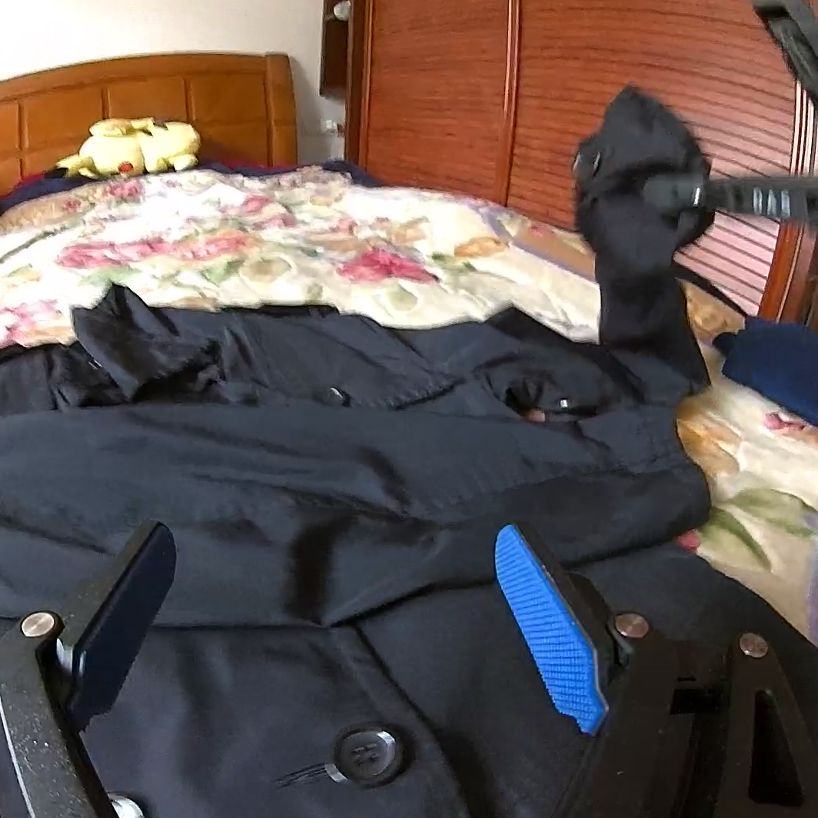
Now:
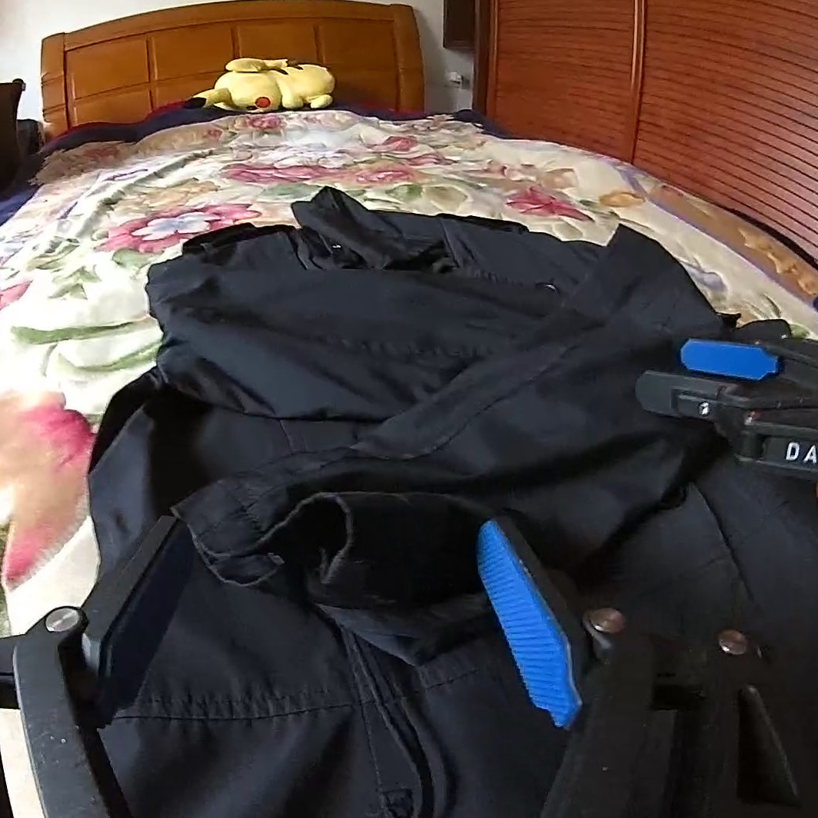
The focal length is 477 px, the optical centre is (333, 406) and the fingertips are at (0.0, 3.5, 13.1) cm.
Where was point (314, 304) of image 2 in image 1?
[26, 462]
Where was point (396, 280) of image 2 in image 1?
[112, 423]
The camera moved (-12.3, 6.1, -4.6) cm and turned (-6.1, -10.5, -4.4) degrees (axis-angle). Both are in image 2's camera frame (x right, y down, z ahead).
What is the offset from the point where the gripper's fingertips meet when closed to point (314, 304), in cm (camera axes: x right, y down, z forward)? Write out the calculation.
Match in image 1: (26, 462)
Lens distortion: too large to triangulate
Depth by eye ≈ 30.6 cm
Right of the camera = (x − centre x) × depth ÷ focal length = (314 − 333) × 30.6 ÷ 477 = -1.2 cm
Down from the camera = (y − centre y) × depth ÷ focal length = (304 − 406) × 30.6 ÷ 477 = -6.5 cm
Offset = (right, down, depth) − fingertips = (-1.2, -6.5, 30.6) − (0.0, 3.5, 13.1) = (-1.2, -10.0, 17.5) cm
Between the fingers? no
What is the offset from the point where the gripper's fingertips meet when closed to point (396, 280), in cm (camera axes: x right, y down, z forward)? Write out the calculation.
Match in image 1: (112, 423)
Lens distortion: too large to triangulate
Depth by eye ≈ 32.1 cm
Right of the camera ≈ 4.4 cm
Down from the camera ≈ -8.7 cm
Offset = (right, down, depth) − fingertips = (4.4, -8.7, 32.1) − (0.0, 3.5, 13.1) = (4.4, -12.2, 19.0) cm
Between the fingers? no
